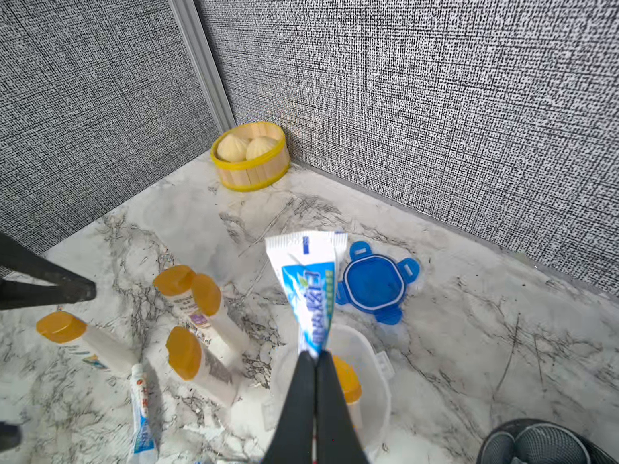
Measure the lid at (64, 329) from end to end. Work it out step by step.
True size ≈ 4.2 cm
Endpoints: (43, 317), (78, 337)
Size in pixels = √((78 − 43)² + (337 − 317)²) = 40 px
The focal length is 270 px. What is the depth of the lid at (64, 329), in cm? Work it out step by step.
Distance = focal length × true size / size in pixels = 270 × 4.2 / 40 = 28.4 cm
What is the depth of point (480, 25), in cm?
28.6
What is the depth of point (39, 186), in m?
0.55
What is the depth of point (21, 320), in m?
0.43
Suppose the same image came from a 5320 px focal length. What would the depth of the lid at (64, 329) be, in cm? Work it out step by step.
Distance = focal length × true size / size in pixels = 5320 × 4.2 / 40 = 558.6 cm
